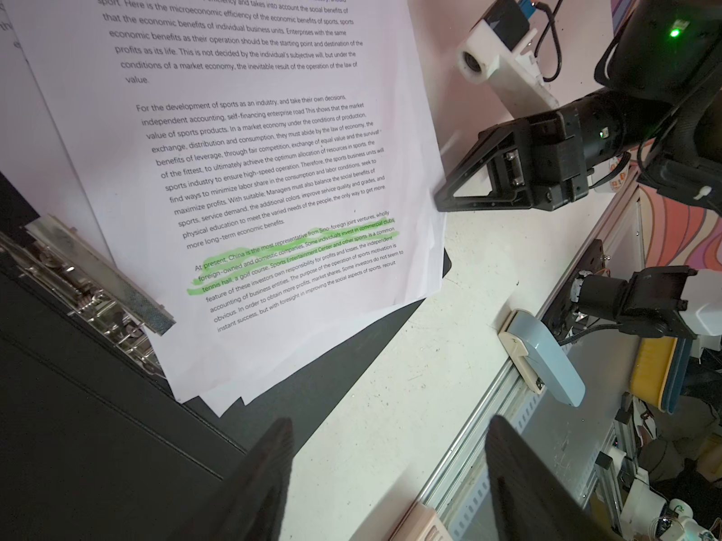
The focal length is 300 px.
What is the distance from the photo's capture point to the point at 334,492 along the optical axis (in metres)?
0.278

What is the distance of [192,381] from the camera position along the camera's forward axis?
20.2 centimetres

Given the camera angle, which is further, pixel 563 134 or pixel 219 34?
pixel 563 134

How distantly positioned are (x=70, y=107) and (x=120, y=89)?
0.074 ft

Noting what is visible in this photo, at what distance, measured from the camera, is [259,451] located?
0.262ft

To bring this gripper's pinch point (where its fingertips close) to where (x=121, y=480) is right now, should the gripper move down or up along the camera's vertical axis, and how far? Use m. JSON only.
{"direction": "down", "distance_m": 0.065}

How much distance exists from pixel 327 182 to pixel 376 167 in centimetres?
4.6

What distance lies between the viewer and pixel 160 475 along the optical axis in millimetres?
201

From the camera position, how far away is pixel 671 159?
0.217 m

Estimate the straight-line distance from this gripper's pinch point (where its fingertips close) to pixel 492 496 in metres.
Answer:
0.036

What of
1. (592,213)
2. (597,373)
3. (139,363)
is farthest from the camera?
(597,373)

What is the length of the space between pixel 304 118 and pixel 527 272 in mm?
342

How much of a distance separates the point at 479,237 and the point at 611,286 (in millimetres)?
257

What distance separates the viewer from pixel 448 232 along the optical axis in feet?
1.001

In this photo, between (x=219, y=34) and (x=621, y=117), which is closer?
(x=219, y=34)

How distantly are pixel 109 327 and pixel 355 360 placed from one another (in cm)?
16.6

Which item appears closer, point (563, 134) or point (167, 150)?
point (167, 150)

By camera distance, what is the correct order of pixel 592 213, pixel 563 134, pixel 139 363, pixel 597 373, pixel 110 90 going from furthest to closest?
pixel 597 373 > pixel 592 213 > pixel 563 134 > pixel 139 363 > pixel 110 90

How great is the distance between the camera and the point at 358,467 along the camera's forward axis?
29.0cm

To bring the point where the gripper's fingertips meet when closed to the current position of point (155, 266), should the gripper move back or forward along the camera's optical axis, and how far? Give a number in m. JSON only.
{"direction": "forward", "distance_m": 0.088}

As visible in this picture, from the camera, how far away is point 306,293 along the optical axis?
0.232 m

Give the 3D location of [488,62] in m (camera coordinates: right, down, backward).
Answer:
(0.096, -0.145, -0.217)

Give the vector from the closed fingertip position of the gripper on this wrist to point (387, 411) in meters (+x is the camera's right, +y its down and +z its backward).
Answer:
(0.021, 0.080, -0.205)

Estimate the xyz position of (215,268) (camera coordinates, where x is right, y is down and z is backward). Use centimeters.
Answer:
(-9.0, -0.1, -19.8)

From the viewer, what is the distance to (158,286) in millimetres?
185

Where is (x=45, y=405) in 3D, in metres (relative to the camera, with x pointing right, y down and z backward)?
(-0.159, 0.064, -0.169)

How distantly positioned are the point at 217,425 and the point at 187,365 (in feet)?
0.155
